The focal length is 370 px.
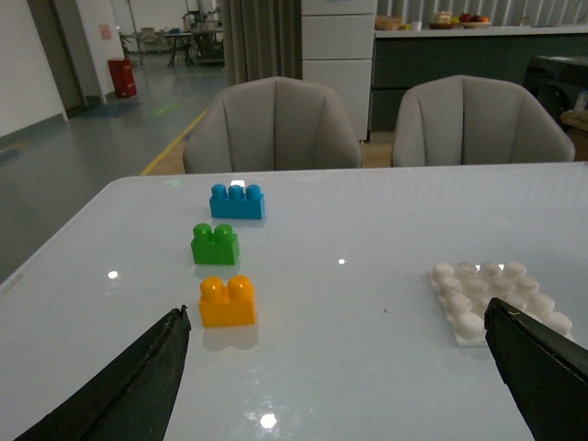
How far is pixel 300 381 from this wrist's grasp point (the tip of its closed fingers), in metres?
0.31

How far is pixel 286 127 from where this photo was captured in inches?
41.16

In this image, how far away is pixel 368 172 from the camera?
0.86m

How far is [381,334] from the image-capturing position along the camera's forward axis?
0.43 meters

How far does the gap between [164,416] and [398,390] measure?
1.096 ft

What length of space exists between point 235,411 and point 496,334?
0.32m

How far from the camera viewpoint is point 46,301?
1.653 feet

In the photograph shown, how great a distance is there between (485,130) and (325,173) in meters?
0.51

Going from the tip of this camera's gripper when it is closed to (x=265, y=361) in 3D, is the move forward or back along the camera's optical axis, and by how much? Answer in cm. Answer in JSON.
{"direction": "forward", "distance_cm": 30.0}

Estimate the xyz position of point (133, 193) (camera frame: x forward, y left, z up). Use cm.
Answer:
(80.1, 35.1, 7.1)

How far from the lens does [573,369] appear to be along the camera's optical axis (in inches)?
2.83

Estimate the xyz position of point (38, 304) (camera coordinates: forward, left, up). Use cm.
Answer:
(50.1, 35.3, -10.8)

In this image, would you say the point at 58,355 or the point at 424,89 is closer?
the point at 58,355

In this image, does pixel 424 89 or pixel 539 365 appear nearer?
pixel 539 365

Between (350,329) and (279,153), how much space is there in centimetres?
72.6

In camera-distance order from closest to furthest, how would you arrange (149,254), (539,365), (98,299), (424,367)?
(539,365) → (424,367) → (98,299) → (149,254)

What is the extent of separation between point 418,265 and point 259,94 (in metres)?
0.71

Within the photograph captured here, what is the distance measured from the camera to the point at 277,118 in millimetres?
1048

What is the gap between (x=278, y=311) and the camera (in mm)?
465

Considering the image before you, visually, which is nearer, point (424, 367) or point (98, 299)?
point (424, 367)

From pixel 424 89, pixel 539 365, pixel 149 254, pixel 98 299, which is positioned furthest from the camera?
pixel 424 89

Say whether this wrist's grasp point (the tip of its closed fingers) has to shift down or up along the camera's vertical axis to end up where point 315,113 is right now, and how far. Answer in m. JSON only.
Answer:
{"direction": "up", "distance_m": 0.333}

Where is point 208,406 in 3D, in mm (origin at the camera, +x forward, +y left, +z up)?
(359, 85, -178)

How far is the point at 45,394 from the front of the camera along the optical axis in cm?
38.0

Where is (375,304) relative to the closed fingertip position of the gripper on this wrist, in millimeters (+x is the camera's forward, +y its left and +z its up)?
(371, -96, -80)

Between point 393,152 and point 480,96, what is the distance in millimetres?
309

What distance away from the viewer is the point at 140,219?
699 millimetres
